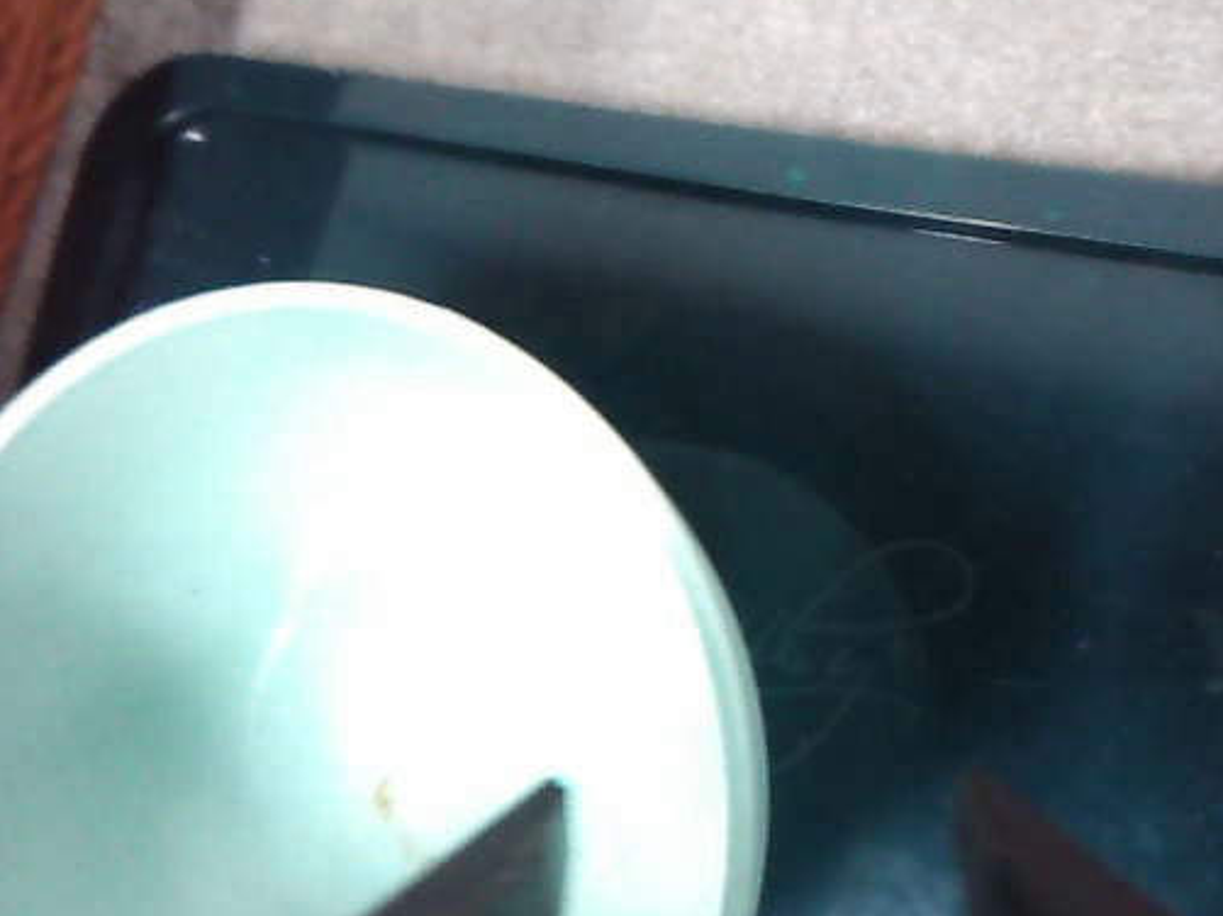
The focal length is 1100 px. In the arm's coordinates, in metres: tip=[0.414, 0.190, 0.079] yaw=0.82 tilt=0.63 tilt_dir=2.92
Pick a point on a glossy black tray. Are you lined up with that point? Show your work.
Glossy black tray: at (1126, 451)
Where the gripper would land, going straight down: (766, 811)
Gap right in the picture ≈ 0.040 m
Gap up in the picture ≈ 0.048 m
Picture right, in the arm's axes = (cos(yaw), sin(yaw)) = (cos(0.82), sin(0.82)) = (0.682, 0.731)
Picture up, in the arm's axes = (-sin(yaw), cos(yaw)) = (-0.731, 0.682)
Move = gap right × picture right + gap up × picture up = 0.040 × (0.682, 0.731) + 0.048 × (-0.731, 0.682) = (-0.008, 0.062) m
New position = tip + move = (0.414, 0.190) + (-0.008, 0.062) = (0.406, 0.252) m
Length of the move = √((-0.008)² + 0.062²) = 0.063 m
Lined up (within 0.02 m)? 0.063 ≥ 0.02, so no
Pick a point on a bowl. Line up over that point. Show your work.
Bowl: at (325, 700)
Where the gripper would land, going straight down: (766, 811)
Gap right in the picture ≈ -0.081 m
Gap up in the picture ≈ 0.012 m
Picture right, in the arm's axes = (cos(yaw), sin(yaw)) = (cos(0.82), sin(0.82)) = (0.682, 0.731)
Picture up, in the arm's axes = (-sin(yaw), cos(yaw)) = (-0.731, 0.682)
Move = gap right × picture right + gap up × picture up = -0.081 × (0.682, 0.731) + 0.012 × (-0.731, 0.682) = (-0.064, -0.051) m
New position = tip + move = (0.414, 0.190) + (-0.064, -0.051) = (0.350, 0.139) m
Length of the move = √((-0.064)² + (-0.051)²) = 0.082 m
Lined up before the move (within 0.02 m)? 0.082 ≥ 0.02, so no
